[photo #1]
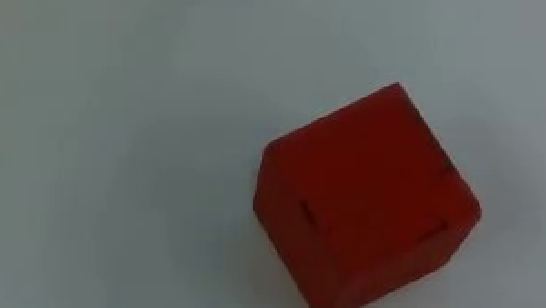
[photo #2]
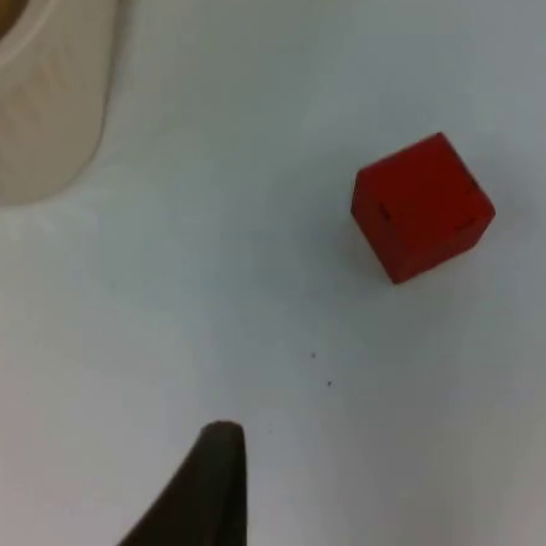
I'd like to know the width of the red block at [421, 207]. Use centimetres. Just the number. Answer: 6.6
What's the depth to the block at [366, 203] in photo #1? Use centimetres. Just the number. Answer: 33.7
